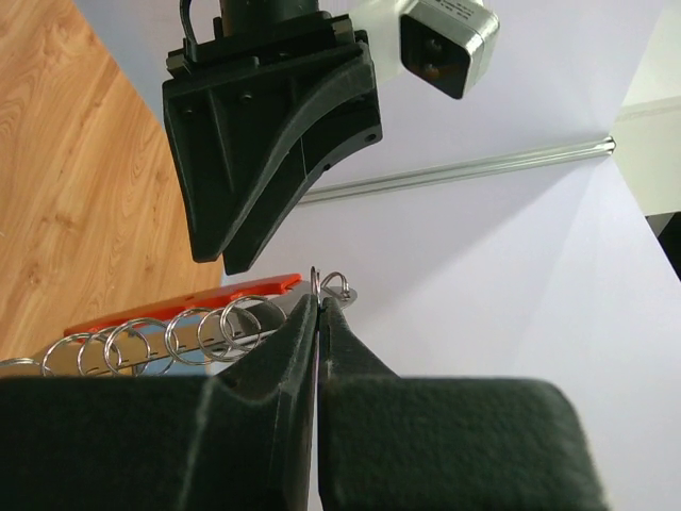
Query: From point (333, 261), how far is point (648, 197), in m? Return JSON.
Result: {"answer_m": 1.94}
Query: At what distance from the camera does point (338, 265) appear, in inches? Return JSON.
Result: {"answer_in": 37}
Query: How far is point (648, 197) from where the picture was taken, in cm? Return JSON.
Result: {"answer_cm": 206}
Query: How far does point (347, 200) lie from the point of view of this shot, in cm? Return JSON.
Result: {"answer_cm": 105}
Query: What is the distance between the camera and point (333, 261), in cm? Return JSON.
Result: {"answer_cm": 96}
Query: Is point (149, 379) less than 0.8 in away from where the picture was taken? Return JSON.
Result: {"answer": false}
